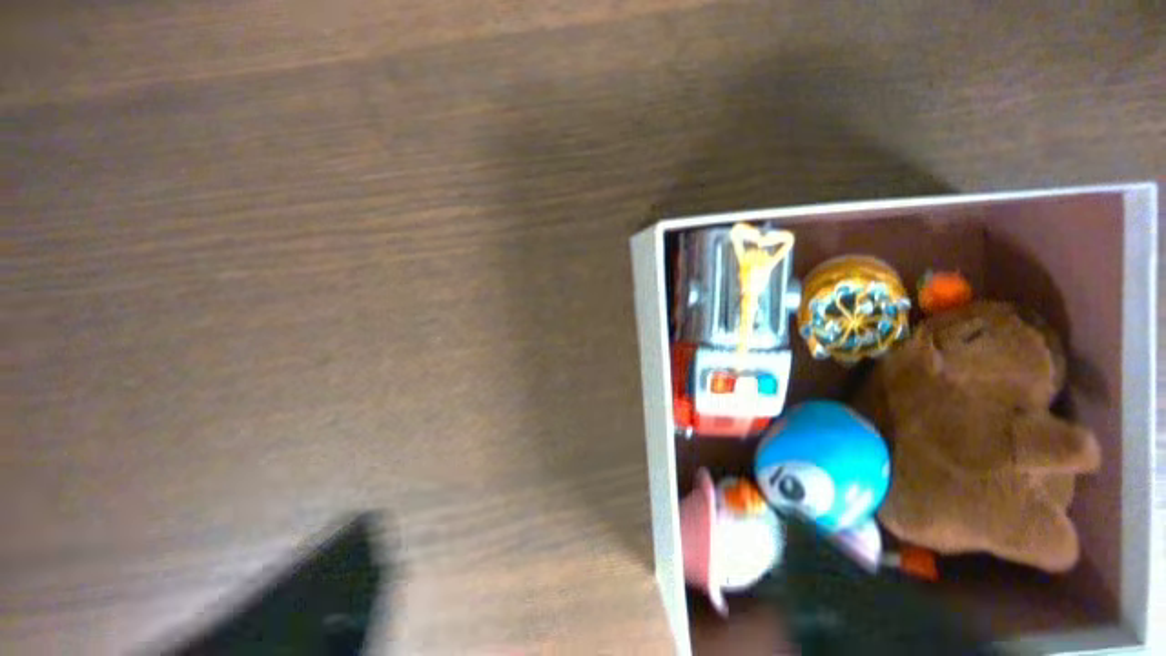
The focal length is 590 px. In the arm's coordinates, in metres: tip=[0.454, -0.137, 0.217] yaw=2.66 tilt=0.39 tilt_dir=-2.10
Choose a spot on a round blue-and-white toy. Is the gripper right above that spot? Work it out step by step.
Round blue-and-white toy: pixel (824, 458)
Where the gripper would land: (575, 365)
Offset right in the picture: about 0.110 m
Offset up in the picture: about -0.032 m
Picture right, in the arm's axes = (cos(yaw), sin(yaw)) = (cos(2.66), sin(2.66)) = (-0.886, 0.463)
Picture up, in the arm's axes = (-sin(yaw), cos(yaw)) = (-0.463, -0.886)
Move = offset right * picture right + offset up * picture up = 0.110 * (-0.886, 0.463) + (-0.032) * (-0.463, -0.886) = (-0.083, 0.079) m
New position = tip + move = (0.454, -0.137) + (-0.083, 0.079) = (0.371, -0.058) m
Length of the move = sqrt((-0.083)^2 + 0.079^2) = 0.115 m
Lined up (within 0.02 m)? 0.115 >= 0.02, so no
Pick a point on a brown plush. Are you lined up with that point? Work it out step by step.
Brown plush: pixel (990, 458)
Where the gripper would land: (575, 365)
Offset right in the picture: about 0.173 m
Offset up in the picture: about -0.027 m
Picture right, in the arm's axes = (cos(yaw), sin(yaw)) = (cos(2.66), sin(2.66)) = (-0.886, 0.463)
Picture up, in the arm's axes = (-sin(yaw), cos(yaw)) = (-0.463, -0.886)
Move = offset right * picture right + offset up * picture up = 0.173 * (-0.886, 0.463) + (-0.027) * (-0.463, -0.886) = (-0.141, 0.104) m
New position = tip + move = (0.454, -0.137) + (-0.141, 0.104) = (0.313, -0.033) m
Length of the move = sqrt((-0.141)^2 + 0.104^2) = 0.175 m
Lined up (within 0.02 m)? 0.175 >= 0.02, so no
